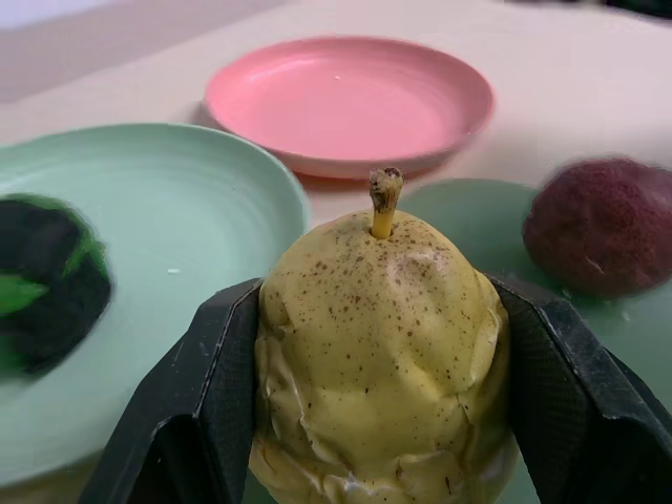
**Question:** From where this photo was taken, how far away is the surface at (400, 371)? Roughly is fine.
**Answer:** 7cm

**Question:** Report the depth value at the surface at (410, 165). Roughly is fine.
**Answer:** 23cm

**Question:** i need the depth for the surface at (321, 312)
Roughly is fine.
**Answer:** 8cm

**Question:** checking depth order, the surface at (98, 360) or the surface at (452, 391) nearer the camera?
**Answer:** the surface at (452, 391)

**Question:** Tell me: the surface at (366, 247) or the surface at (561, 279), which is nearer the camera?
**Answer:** the surface at (366, 247)

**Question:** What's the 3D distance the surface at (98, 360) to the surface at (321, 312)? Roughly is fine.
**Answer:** 12cm

